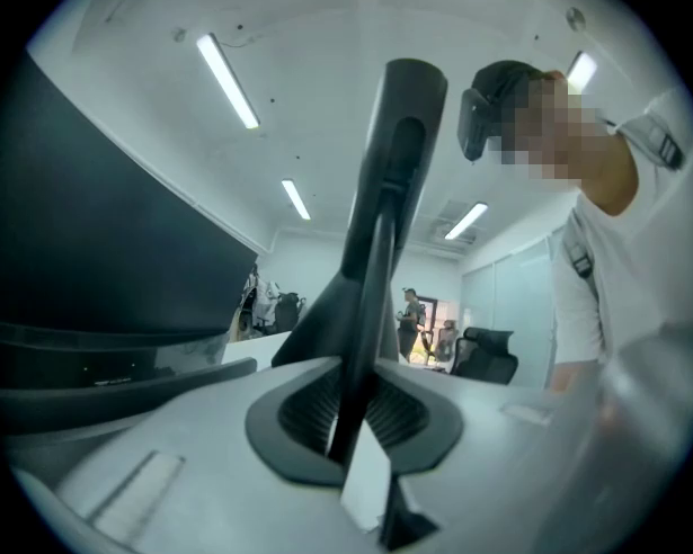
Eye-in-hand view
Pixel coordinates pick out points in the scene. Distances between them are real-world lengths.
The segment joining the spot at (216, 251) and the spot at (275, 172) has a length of 11.0 feet.
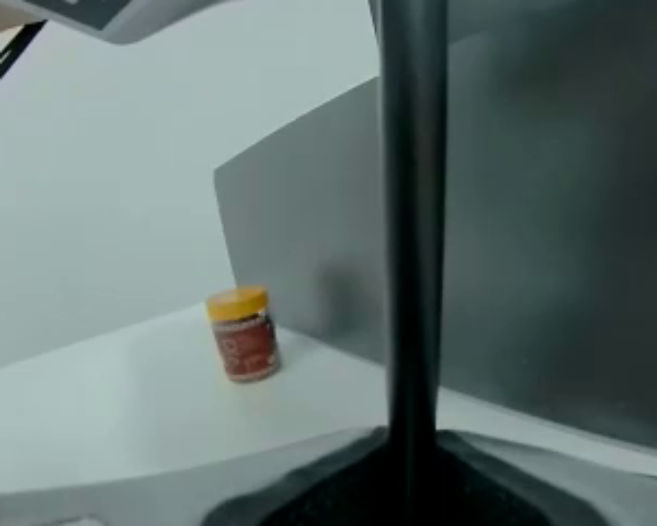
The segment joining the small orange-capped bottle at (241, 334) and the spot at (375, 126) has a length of 0.7 feet.
